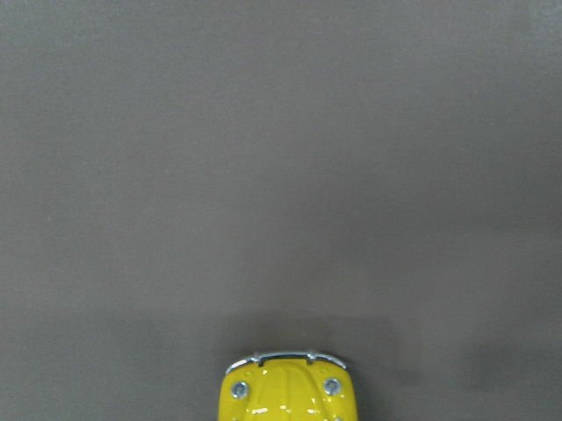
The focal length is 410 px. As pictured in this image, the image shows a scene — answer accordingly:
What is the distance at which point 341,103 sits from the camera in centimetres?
14.7

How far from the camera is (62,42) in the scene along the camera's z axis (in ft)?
0.470

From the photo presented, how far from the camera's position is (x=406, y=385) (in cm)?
16.1

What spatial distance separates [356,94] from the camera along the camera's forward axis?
0.146 meters

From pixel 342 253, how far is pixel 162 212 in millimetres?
69

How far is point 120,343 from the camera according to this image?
158 millimetres

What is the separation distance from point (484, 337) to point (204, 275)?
0.364 feet

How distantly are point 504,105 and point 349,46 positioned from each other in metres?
0.060

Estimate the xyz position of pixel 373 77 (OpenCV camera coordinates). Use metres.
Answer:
(0.033, -0.048, 0.145)

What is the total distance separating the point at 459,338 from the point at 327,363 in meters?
0.054

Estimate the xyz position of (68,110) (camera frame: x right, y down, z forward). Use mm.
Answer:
(-76, -37, 146)

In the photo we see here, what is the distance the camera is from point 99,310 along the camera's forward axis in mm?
156

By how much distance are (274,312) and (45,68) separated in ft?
0.399

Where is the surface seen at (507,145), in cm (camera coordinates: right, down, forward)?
(8.3, -2.5, 14.9)

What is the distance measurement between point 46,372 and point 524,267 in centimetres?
18.9

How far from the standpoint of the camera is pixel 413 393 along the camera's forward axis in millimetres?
161

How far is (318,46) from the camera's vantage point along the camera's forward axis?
14.4cm

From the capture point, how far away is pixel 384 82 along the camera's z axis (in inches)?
5.74
